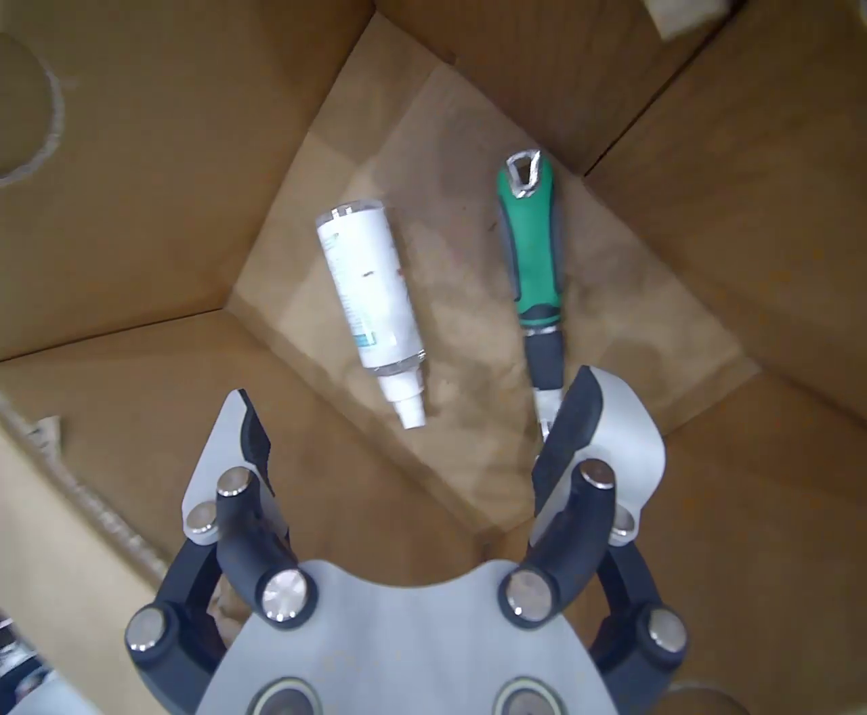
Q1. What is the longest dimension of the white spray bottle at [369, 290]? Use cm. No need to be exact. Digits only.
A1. 14

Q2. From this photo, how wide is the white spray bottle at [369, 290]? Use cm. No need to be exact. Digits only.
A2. 4

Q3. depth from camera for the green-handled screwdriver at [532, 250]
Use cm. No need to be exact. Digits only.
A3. 16

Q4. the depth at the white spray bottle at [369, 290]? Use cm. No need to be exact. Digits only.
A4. 18

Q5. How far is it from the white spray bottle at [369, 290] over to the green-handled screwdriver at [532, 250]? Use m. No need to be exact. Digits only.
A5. 0.09

